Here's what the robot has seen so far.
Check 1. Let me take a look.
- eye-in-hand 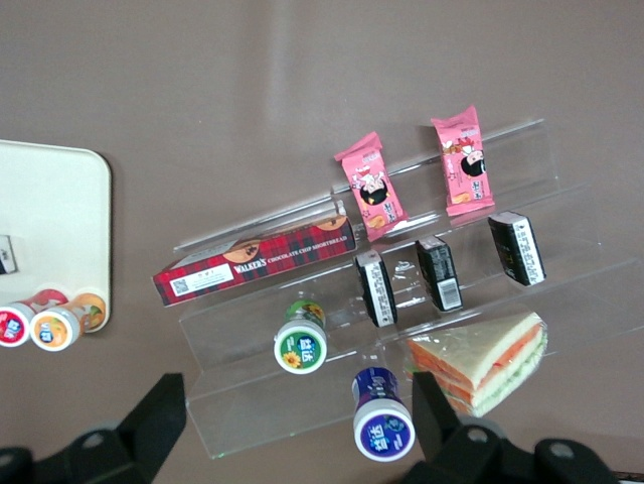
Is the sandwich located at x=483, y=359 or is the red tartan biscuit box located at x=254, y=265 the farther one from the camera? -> The red tartan biscuit box.
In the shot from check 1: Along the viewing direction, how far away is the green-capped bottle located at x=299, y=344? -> 40.4 centimeters.
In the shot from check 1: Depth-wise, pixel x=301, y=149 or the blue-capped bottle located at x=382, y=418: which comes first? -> The blue-capped bottle located at x=382, y=418.
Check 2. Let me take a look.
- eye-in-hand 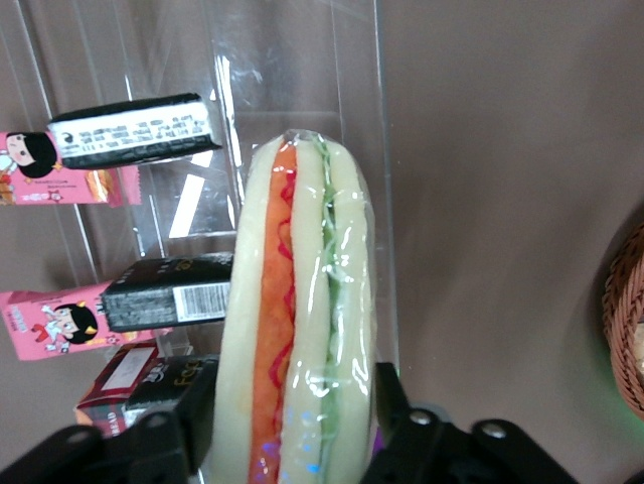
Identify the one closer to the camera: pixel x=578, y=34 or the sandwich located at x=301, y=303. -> The sandwich located at x=301, y=303.
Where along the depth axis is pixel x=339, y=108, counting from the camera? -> 32.1 centimeters.
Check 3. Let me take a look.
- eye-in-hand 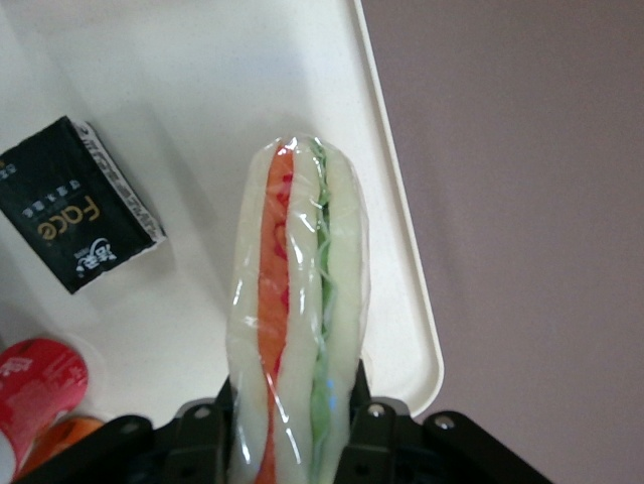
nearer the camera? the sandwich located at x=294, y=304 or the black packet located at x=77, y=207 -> The sandwich.
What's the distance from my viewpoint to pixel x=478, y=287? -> 24.2 centimeters.
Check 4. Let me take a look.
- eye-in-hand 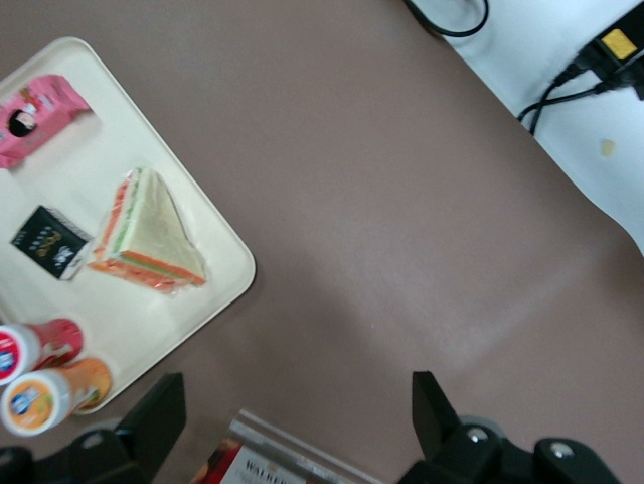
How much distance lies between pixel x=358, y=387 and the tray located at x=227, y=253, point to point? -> 20.8 centimeters.
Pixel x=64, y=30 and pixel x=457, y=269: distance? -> 55.6 centimeters.
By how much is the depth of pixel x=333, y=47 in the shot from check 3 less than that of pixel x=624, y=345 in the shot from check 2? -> 13.2 centimeters.
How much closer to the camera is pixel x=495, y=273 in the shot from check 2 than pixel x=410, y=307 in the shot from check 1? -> 18.6 centimeters.
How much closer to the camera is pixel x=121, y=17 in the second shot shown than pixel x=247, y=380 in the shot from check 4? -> 13.4 centimeters.
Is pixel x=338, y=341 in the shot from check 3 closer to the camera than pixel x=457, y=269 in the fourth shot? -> Yes.
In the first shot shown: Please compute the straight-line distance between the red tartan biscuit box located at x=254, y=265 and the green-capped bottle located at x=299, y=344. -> 10.7 centimeters.
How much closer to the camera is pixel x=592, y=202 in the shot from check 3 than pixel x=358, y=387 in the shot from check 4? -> 18.7 centimeters.
